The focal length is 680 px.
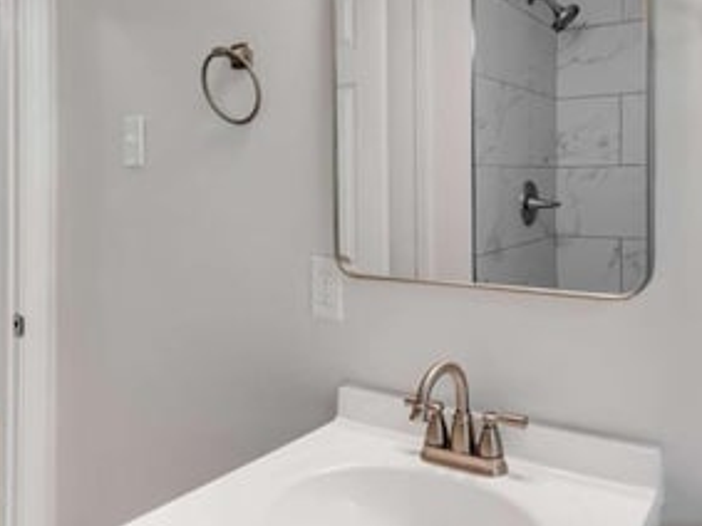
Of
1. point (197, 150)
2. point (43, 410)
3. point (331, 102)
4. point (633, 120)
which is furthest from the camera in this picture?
point (43, 410)

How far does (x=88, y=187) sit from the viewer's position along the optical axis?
1891 millimetres

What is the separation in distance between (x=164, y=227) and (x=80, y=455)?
0.71 m

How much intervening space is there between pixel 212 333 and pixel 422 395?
661 millimetres

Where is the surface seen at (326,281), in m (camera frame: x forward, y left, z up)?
(1.40, 0.04, -0.03)

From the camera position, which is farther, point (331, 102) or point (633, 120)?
point (331, 102)

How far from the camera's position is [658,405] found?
1.01m

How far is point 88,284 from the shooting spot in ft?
6.35

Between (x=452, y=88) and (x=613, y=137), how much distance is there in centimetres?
31

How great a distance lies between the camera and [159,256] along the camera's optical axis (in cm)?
173

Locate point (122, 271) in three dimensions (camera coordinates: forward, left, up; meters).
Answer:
(1.83, 0.54, -0.01)

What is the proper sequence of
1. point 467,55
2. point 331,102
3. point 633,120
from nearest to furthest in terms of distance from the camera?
point 633,120 → point 467,55 → point 331,102

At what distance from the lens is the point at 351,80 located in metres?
1.29

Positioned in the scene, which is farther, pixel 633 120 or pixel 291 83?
pixel 291 83

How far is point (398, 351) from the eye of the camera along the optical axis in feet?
4.31

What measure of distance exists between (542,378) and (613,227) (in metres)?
0.29

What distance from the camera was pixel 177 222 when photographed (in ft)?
5.51

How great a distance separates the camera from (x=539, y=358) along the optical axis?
1.13 meters

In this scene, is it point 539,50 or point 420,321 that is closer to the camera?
point 539,50

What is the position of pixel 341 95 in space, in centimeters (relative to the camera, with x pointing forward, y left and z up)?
(131, 1, 33)

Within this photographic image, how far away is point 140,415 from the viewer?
6.04ft

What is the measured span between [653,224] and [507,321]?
31cm

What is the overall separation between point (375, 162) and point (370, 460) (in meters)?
0.52
